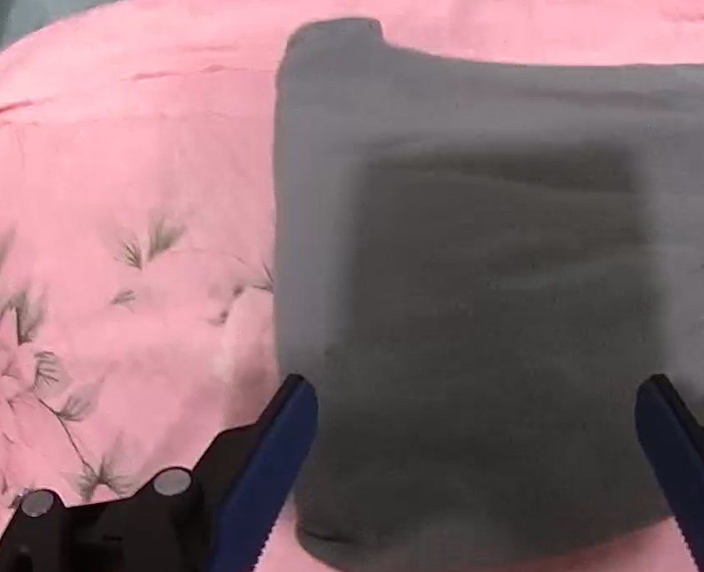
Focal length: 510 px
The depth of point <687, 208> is 14.9 centimetres.
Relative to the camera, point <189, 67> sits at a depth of 20.5 centimetres.
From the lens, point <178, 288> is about 16.3 centimetres away.
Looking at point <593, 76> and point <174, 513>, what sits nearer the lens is point <174, 513>.
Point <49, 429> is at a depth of 15.0 centimetres.
